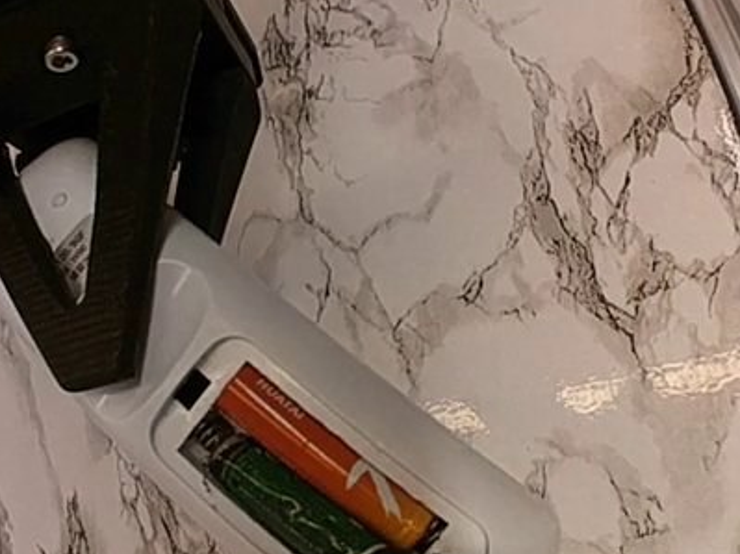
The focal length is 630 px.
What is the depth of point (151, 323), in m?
0.110
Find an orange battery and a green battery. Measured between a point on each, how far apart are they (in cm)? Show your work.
Orange battery: pixel (258, 406), depth ≈ 10.5 cm
Green battery: pixel (267, 490), depth ≈ 10.2 cm
Offset across the image ≈ 1.4 cm
Depth offset = 10.5 - 10.2 = 0.3 cm
Distance = √(offset across the image² + depth offset²) = √(1.4² + 0.3²) = 1.4 cm
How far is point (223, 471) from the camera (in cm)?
10.4
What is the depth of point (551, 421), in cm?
23.4
